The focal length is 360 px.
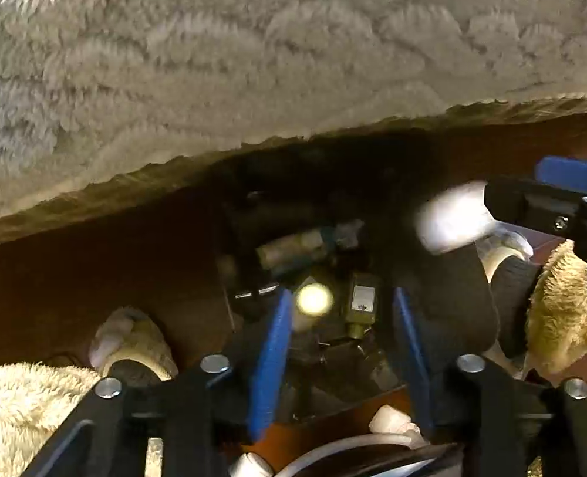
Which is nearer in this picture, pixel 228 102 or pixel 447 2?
pixel 447 2

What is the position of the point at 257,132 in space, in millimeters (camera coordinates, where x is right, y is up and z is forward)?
(-15, 43, 145)

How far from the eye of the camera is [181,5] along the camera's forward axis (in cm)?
7.1

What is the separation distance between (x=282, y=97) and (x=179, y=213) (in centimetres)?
31.9

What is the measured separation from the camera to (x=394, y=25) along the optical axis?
3.77 inches

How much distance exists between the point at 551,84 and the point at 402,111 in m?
0.098

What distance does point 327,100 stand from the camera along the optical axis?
13.3 centimetres

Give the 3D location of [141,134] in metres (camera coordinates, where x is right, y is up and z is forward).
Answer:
(-0.056, 0.036, 0.120)

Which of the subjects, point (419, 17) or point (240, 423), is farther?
point (419, 17)

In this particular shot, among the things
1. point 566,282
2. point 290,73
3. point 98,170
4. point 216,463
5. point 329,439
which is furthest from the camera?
point 329,439

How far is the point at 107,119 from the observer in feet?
0.339

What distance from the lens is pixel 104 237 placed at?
15.62 inches

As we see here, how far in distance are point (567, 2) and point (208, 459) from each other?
173 millimetres

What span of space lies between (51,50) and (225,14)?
0.154 ft

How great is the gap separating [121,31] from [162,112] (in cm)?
4.0

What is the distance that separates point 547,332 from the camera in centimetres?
31.3

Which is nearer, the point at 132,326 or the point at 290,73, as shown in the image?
the point at 290,73

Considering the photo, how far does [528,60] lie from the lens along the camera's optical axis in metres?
0.125

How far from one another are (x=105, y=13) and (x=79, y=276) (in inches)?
15.95

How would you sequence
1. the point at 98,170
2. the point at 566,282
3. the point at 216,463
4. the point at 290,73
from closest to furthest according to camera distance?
the point at 216,463, the point at 290,73, the point at 98,170, the point at 566,282

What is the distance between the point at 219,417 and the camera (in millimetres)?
67

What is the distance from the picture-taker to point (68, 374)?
0.236 meters

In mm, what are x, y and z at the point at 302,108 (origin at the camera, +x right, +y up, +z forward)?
(3, 50, 135)
